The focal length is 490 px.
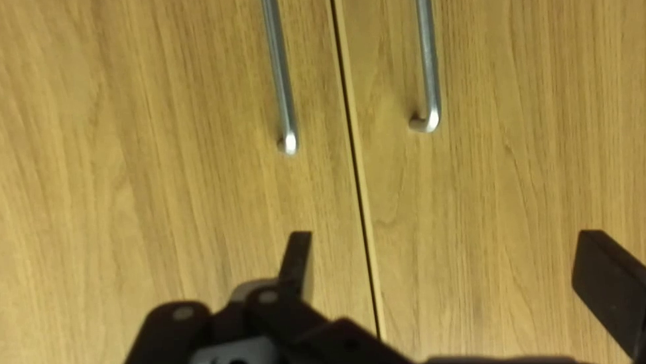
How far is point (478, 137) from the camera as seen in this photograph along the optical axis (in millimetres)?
300

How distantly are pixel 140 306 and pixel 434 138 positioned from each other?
195 millimetres

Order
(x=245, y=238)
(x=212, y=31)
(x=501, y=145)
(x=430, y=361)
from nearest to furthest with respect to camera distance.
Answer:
1. (x=430, y=361)
2. (x=212, y=31)
3. (x=245, y=238)
4. (x=501, y=145)

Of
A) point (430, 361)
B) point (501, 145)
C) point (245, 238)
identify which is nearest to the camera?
point (430, 361)

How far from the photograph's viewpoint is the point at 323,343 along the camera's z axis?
0.092 m

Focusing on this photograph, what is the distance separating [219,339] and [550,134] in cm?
27.1

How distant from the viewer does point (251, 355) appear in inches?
4.54

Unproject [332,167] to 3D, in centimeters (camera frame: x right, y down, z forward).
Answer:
(0.6, -0.8, 28.2)

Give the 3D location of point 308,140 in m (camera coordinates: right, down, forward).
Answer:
(-0.008, -0.023, 0.276)

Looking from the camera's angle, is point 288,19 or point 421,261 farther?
point 421,261

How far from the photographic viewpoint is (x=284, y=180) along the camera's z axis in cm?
27.7

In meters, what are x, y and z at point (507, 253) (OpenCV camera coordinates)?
(0.123, 0.048, 0.319)

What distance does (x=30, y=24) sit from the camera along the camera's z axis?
0.793 feet

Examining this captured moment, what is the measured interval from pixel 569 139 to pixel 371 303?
0.554ft

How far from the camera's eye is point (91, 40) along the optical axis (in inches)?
9.73

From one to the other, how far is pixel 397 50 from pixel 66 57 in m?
0.171

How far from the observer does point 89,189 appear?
25.9cm

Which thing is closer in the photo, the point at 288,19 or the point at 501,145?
the point at 288,19

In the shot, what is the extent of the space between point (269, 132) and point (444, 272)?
0.144 m

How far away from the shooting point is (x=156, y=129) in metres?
0.259

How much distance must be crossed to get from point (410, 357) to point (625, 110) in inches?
8.63

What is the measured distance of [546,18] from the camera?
296 millimetres

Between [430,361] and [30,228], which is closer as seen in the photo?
[430,361]
